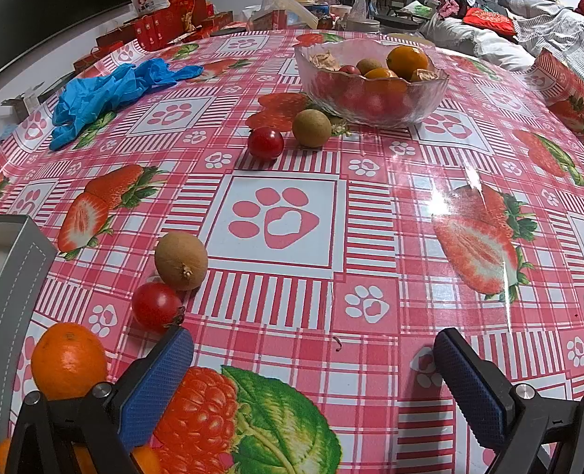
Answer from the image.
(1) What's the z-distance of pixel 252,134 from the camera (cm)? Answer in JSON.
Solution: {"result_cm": 17.3}
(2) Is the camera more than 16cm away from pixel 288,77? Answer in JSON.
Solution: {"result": true}
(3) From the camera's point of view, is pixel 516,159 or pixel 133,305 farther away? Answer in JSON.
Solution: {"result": "pixel 516,159"}
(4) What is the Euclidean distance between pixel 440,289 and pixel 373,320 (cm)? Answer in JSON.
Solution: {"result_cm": 3.7}
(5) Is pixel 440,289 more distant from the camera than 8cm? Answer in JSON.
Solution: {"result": true}
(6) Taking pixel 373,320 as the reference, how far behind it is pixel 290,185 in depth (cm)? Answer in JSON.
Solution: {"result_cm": 5.3}
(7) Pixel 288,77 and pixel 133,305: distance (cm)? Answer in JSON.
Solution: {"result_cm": 26.8}
